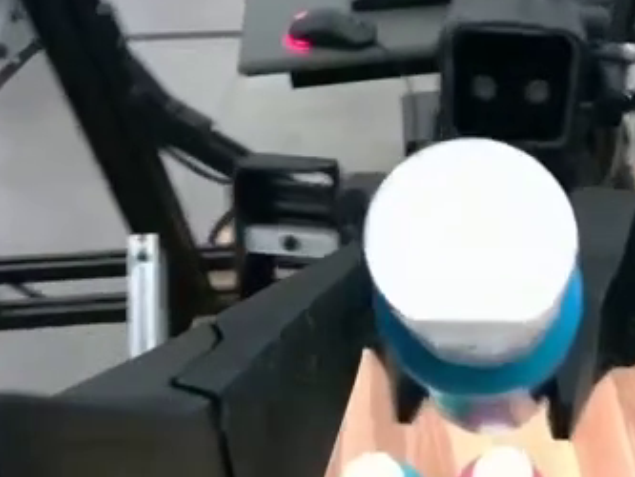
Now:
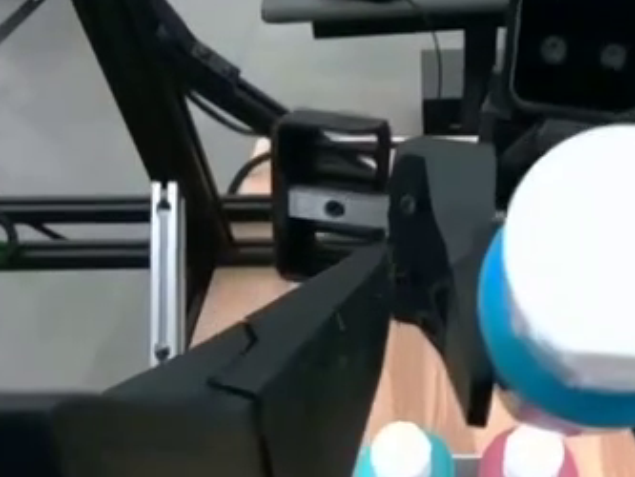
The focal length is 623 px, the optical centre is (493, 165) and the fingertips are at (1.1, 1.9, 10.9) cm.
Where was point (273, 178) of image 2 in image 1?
[235, 219]
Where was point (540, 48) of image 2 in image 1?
[472, 87]
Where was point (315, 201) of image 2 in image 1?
[273, 237]
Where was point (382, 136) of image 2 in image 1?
[333, 175]
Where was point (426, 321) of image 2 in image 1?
[376, 344]
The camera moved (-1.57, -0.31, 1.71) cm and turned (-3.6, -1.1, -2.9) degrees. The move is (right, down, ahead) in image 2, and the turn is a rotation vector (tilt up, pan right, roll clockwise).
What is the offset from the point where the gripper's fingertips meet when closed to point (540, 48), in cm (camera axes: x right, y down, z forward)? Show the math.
Same point in image 1: (472, 87)
Lens distortion: small
Without the rotation = (472, 87) rotated by (3.6, 1.1, 2.9) degrees = (489, 46)
Parallax in x = 489 - 540 = -51 px
Pixels from centre = 489 - 493 = -4 px
Depth = (focal length * move right - pixels from centre * move ahead) / parallax = (623 * (-1.57) - (-4) * 1.71) / (-51) = (-978.11 - (-6.84)) / (-51) = -971.27 / (-51) = 19.0 cm
Right of the camera = (x - centre x) * depth / focal length = (540 - 493) * 19.0 / 623 = 1.4 cm
Down from the camera = (y - centre y) * depth / focal length = (48 - 165) * 19.0 / 623 = -3.6 cm
From the fingertips = (right, down, depth) - fingertips = (1.4, -3.6, 19.0) - (1.1, 1.9, 10.9) = (0.3, -5.5, 8.1) cm
Between the fingers? no
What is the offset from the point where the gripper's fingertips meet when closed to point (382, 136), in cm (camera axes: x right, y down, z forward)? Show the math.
Same point in image 1: (333, 175)
Lens distortion: small
Without the rotation = (333, 175) rotated by (3.6, 1.1, 2.9) degrees = (346, 128)
Parallax in x = 346 - 382 = -36 px
Pixels from centre = 346 - 493 = -147 px
Depth = (focal length * move right - pixels from centre * move ahead) / parallax = (623 * (-1.57) - (-147) * 1.71) / (-36) = (-978.11 - (-251.37)) / (-36) = -726.74 / (-36) = 20.2 cm
Right of the camera = (x - centre x) * depth / focal length = (382 - 493) * 20.2 / 623 = -3.6 cm
Down from the camera = (y - centre y) * depth / focal length = (136 - 165) * 20.2 / 623 = -0.9 cm
From the fingertips = (right, down, depth) - fingertips = (-3.6, -0.9, 20.2) - (1.1, 1.9, 10.9) = (-4.7, -2.8, 9.3) cm
Between the fingers? no
